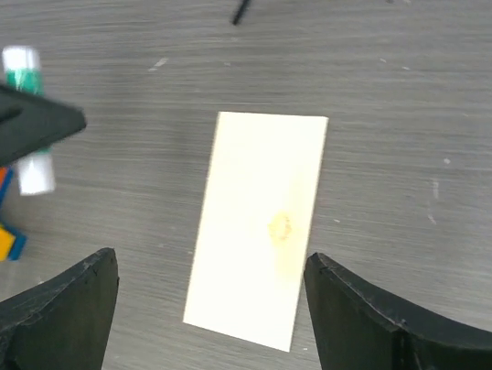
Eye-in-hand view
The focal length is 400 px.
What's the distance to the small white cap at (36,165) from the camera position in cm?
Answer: 23.0
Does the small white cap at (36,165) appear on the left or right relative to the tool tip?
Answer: left
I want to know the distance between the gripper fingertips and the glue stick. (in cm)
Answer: 16.8
